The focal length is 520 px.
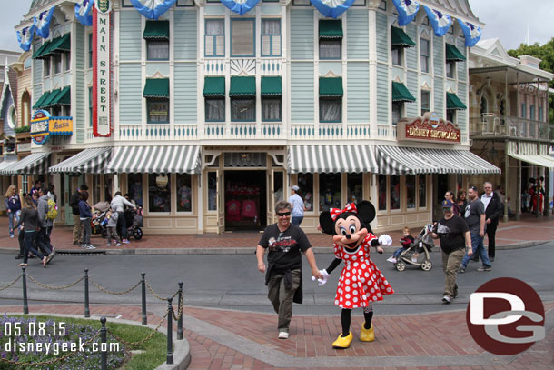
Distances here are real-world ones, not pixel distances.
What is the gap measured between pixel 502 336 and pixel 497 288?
1.88 ft

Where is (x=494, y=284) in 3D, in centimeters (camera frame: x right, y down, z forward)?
(250, 114, 603)

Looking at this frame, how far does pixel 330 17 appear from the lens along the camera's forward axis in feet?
63.4

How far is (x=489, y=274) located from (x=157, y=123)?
1282 centimetres

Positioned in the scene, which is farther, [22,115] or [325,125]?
[22,115]

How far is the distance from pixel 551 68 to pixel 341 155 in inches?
1170

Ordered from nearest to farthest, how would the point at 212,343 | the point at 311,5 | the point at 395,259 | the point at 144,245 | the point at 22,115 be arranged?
the point at 212,343, the point at 395,259, the point at 144,245, the point at 311,5, the point at 22,115

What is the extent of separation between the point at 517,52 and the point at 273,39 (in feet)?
104

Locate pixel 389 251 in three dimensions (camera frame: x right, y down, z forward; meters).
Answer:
(3.36, 1.99, 15.71)

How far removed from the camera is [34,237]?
13.0 metres

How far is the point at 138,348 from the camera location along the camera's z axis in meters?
6.46

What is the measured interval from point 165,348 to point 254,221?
14.9 m

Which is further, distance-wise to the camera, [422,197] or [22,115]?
[22,115]

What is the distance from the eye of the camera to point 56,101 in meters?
21.4

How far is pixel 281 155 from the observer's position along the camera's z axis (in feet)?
64.3

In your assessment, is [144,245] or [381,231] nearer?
[144,245]

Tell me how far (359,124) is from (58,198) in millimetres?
13961

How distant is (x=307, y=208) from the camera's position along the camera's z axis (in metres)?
19.9

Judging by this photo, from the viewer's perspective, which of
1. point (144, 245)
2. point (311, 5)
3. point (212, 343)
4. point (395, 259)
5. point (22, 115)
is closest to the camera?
point (212, 343)

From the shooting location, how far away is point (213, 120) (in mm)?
19344

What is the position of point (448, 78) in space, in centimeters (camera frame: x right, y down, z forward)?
(757, -470, 2319)

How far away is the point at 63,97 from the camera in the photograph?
21500mm

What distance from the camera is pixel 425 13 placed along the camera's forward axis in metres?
21.4
